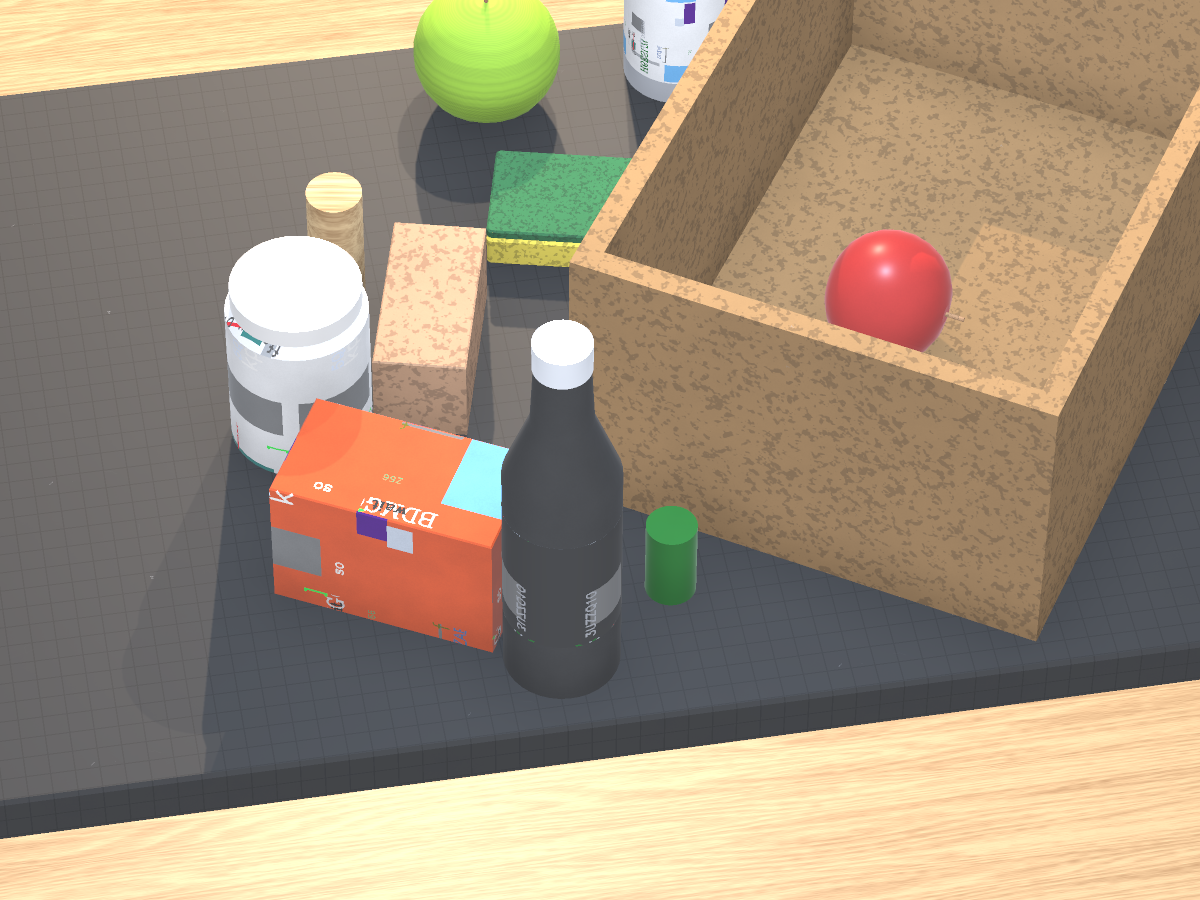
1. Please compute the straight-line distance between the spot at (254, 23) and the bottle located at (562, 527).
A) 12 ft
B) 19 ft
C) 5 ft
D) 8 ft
C)
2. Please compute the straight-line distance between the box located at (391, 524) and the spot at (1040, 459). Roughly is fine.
1 ft
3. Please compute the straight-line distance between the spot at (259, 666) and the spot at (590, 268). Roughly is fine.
1 ft
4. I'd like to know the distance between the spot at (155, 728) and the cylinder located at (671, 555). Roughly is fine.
1 ft
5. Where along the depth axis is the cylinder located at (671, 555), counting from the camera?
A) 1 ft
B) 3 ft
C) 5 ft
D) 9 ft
D)
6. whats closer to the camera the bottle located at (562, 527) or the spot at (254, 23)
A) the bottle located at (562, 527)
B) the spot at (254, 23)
A)
